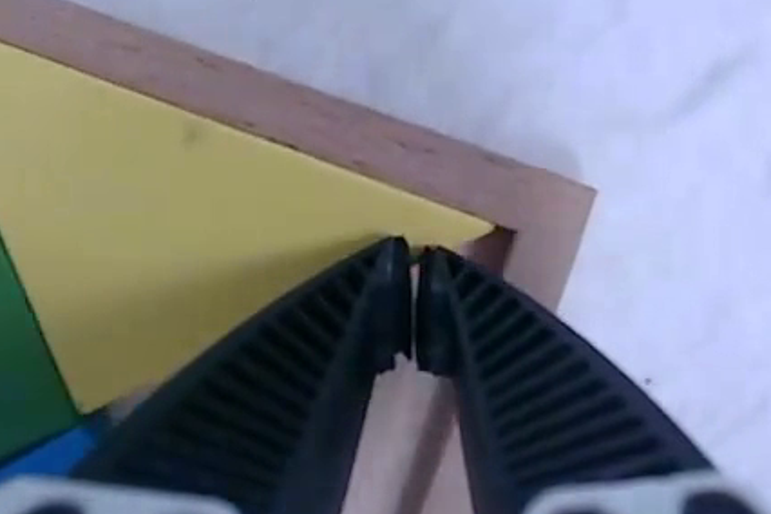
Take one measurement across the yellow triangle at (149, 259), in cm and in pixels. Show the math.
Real size: about 4.7 cm
Edges: (95, 408), (202, 118)
Apparent size = sqrt((202 - 95)^2 + (408 - 118)^2) = 309 px
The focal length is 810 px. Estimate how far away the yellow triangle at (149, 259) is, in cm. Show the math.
Depth = focal length * real size / apparent size = 810 * 4.7 / 309 = 12.3 cm
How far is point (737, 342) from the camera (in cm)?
12.9
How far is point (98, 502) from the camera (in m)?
0.07
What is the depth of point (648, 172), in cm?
13.0
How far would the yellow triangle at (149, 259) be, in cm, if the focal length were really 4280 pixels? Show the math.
Depth = focal length * real size / apparent size = 4280 * 4.7 / 309 = 65.1 cm
